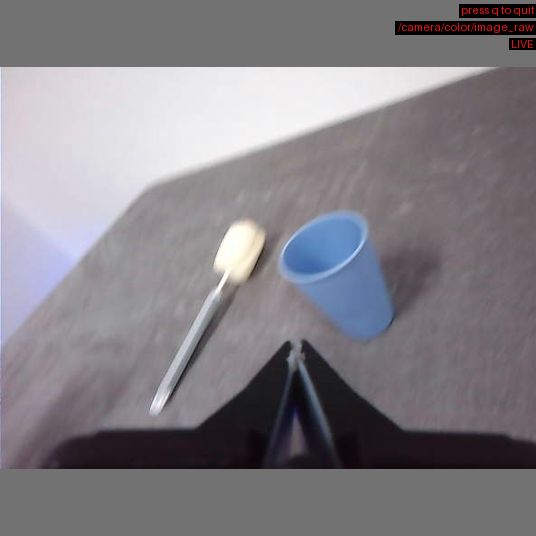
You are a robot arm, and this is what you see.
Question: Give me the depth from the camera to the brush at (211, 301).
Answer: 0.528 metres.

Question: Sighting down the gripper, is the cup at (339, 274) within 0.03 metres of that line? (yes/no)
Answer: No.

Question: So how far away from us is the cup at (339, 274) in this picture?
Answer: 0.322 metres.

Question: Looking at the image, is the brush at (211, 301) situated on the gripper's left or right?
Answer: Left.

